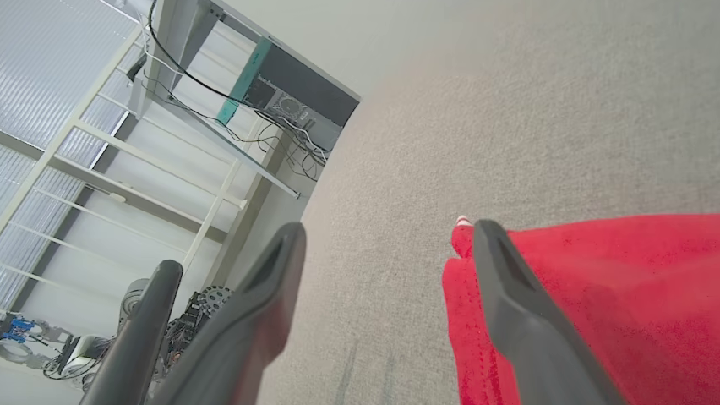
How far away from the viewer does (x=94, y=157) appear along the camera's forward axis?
205.4cm

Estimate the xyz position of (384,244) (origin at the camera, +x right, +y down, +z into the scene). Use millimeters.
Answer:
(19, 32, 316)

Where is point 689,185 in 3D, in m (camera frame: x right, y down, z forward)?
(0.117, -0.006, 0.140)

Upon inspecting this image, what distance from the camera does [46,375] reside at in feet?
5.93

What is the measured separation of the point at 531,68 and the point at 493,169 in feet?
0.24

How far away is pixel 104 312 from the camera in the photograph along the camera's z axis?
206.6 cm

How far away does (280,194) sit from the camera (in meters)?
2.20

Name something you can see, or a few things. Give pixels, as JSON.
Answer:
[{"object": "red garment", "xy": [689, 334]}]

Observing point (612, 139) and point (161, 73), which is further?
point (161, 73)

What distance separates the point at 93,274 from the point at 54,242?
0.729 feet

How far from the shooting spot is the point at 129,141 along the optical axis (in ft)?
7.00

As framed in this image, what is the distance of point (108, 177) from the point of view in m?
2.10

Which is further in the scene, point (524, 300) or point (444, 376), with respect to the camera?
point (444, 376)

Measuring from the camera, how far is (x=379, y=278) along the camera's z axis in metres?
0.30

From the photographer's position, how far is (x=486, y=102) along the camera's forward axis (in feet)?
0.93

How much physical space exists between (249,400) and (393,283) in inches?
8.48

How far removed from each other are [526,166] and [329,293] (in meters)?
0.21

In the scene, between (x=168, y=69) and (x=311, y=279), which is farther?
(x=168, y=69)
